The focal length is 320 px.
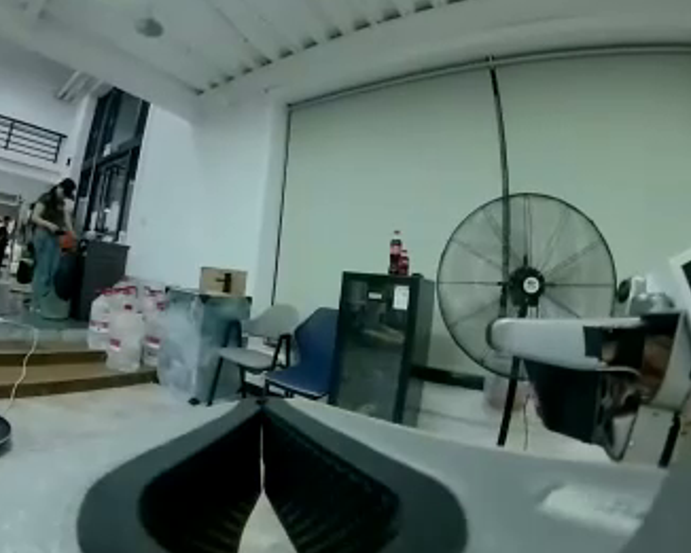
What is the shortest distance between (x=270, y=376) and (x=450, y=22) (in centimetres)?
256.4

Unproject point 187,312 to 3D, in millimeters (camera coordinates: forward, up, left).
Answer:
(2127, -283, 1128)

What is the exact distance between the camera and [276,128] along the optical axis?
103.84 inches

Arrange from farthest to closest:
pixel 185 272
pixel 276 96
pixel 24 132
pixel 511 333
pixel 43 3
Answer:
1. pixel 24 132
2. pixel 185 272
3. pixel 276 96
4. pixel 43 3
5. pixel 511 333

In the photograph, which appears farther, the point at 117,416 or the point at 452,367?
the point at 452,367

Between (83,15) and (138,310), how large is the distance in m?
2.558

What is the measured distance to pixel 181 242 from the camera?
2.992 m

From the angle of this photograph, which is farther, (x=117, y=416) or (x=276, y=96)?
(x=276, y=96)

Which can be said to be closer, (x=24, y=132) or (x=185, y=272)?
(x=185, y=272)

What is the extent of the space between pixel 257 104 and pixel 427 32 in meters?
1.618

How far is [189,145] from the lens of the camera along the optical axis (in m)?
3.062

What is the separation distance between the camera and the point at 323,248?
8.332ft

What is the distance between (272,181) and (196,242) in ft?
3.323

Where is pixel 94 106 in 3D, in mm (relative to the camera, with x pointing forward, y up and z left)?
(4171, 3122, 4472)

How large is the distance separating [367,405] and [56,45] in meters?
3.450

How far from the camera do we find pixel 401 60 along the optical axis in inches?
81.51

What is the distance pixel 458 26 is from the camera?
1806 millimetres

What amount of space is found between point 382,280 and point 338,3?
6.379 ft

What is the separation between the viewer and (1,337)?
1.548 meters

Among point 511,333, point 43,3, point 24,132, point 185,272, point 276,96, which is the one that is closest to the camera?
point 511,333

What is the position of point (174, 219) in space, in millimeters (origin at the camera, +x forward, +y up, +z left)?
(3077, 609, 1825)

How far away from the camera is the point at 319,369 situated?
1958 mm

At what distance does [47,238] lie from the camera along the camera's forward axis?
7.248 ft
